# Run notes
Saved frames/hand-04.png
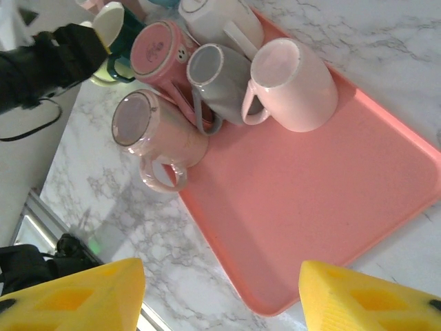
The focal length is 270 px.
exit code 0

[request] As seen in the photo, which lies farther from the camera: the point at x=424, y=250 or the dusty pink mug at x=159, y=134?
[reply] The dusty pink mug at x=159, y=134.
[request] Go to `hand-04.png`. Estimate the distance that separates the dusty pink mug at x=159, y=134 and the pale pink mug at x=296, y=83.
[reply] Approximately 0.169 m.
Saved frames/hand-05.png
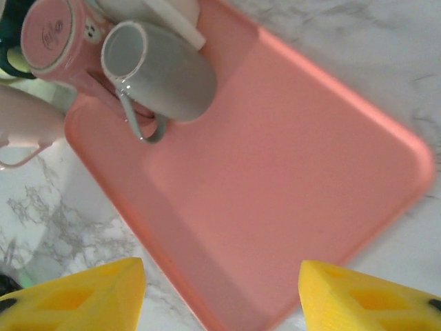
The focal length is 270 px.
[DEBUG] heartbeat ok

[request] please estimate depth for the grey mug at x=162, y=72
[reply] Approximately 0.234 m.
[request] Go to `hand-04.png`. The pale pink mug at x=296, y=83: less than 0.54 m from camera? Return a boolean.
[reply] True
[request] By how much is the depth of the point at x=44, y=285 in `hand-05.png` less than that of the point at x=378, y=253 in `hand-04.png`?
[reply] 0.208 m.
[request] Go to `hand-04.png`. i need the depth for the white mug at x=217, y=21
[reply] Approximately 0.325 m.
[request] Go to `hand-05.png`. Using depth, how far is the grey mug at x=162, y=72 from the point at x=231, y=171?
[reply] Approximately 0.121 m.
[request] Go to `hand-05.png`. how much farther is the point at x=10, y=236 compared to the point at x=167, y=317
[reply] Approximately 0.135 m.
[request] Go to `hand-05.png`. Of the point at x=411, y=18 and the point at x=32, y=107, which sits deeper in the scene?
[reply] The point at x=32, y=107.
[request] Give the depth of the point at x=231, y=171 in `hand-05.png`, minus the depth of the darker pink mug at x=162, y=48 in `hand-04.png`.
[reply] -0.046 m.
